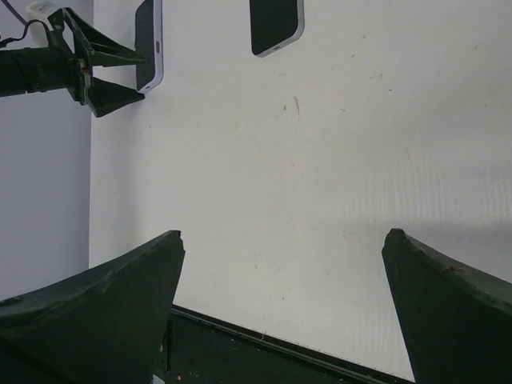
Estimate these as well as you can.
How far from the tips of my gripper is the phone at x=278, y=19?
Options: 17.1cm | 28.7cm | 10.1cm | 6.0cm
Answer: 28.7cm
